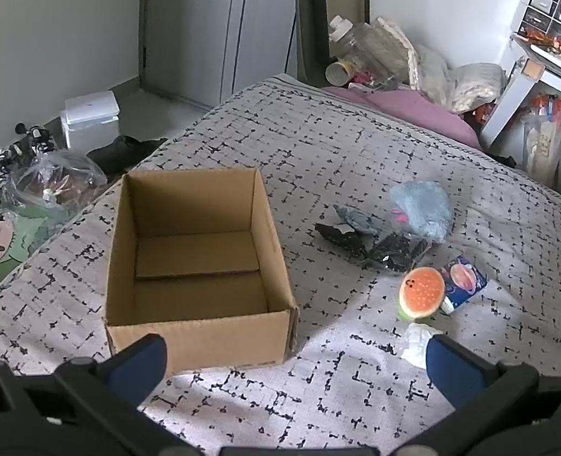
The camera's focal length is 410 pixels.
Along the viewing direction, how far away is the spot at pixel (288, 191)? Roughly is fine. Answer in a sentence.

The camera is 23 in from the spot at pixel (288, 191).

depth from camera for the spot at pixel (42, 175)
Roughly is fine. Answer in a sentence.

That's 44 in.

How far away does the spot at pixel (96, 64) sit from the point where this was shot? Roughly is fine. Tell me briefly.

Maybe 56 in.

Please report how much more distance separates the camera from the spot at pixel (142, 88) than from the spot at pixel (475, 55). Roughly is fine. Tell me briefly.

By about 27 in.

Estimate the distance that separates the spot at pixel (142, 88) and the spot at pixel (21, 164). Roughly is fine. Tell me briefly.

Around 31 in.

I want the one farther from the camera, the spot at pixel (338, 129) or the spot at pixel (21, 164). Tell me briefly.

Probably the spot at pixel (21, 164).

Now find how far the spot at pixel (288, 191) is from the spot at pixel (96, 64). Roughly is fine. Tell me briefly.

About 51 in.

